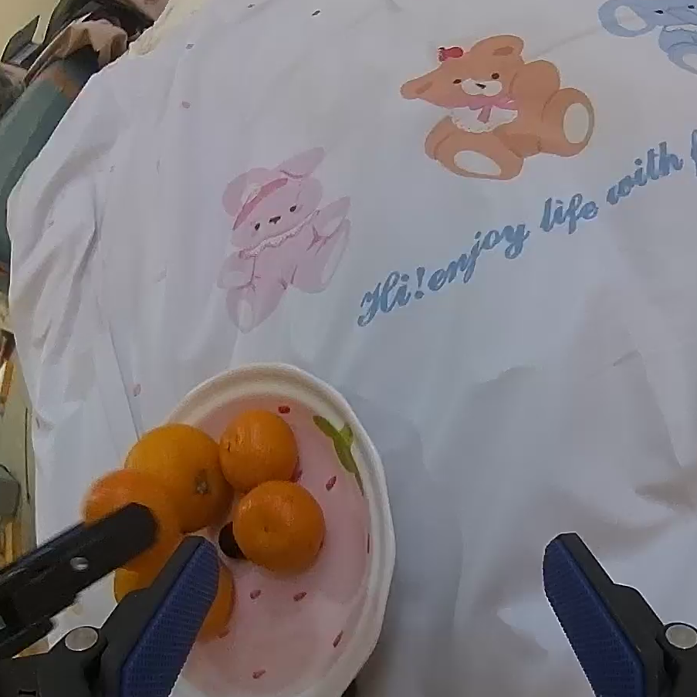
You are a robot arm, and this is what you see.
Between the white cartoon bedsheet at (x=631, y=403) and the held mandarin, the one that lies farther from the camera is the held mandarin.
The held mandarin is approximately 0.045 metres in width.
